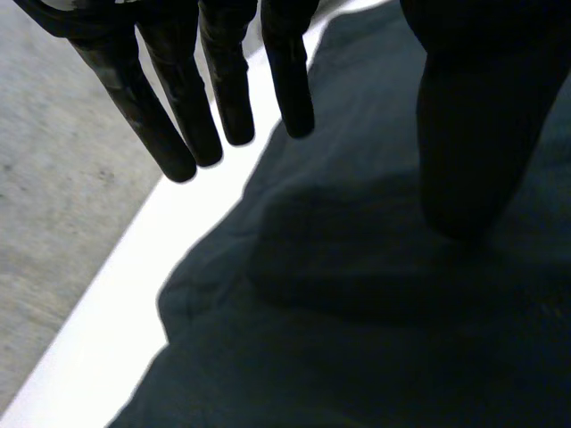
Relative to the camera, the surface at <12, 307> sits at a depth of 16.5 in.
Of the surface at <11, 153> and the surface at <114, 203>, the camera is closer to the surface at <11, 153>.
The depth of the surface at <113, 281> is 17.6 in.
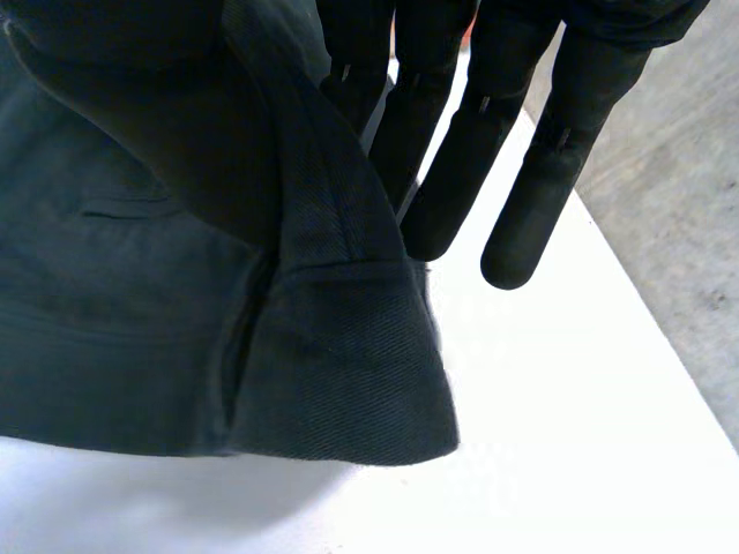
Relative to the camera, the surface at <700, 359> sits at a depth of 22.5 in.
The depth of the surface at <734, 332> is 21.4 in.
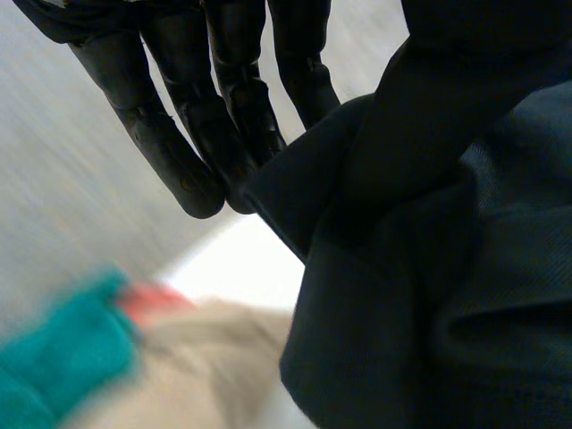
Relative to the camera, the surface at <240, 355> sits at a depth of 12.1 in.
The depth of the surface at <115, 142> is 19.4 in.
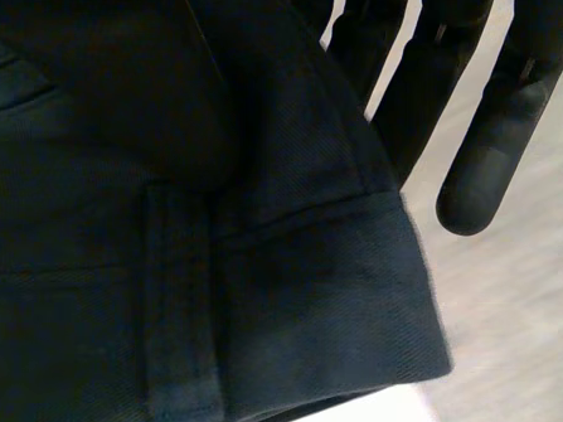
Relative to the camera, the surface at <524, 355> sits at a depth of 20.3 in.
The depth of the surface at <535, 399> is 20.0 in.
